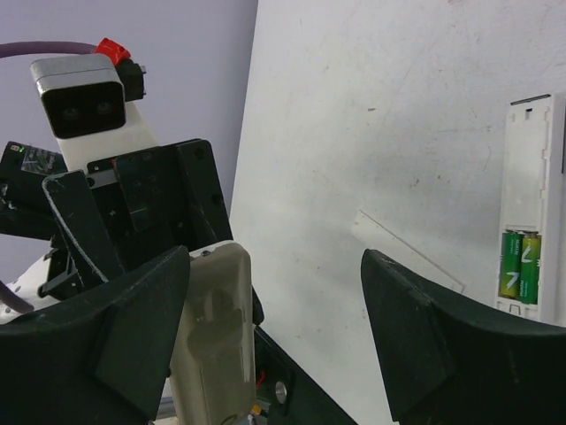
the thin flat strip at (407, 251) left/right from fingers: 12.5 cm right
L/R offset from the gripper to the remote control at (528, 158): 16.9 cm right
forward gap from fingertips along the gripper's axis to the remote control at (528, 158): 9.4 cm
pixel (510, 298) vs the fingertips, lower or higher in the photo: lower
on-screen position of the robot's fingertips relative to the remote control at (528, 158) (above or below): below
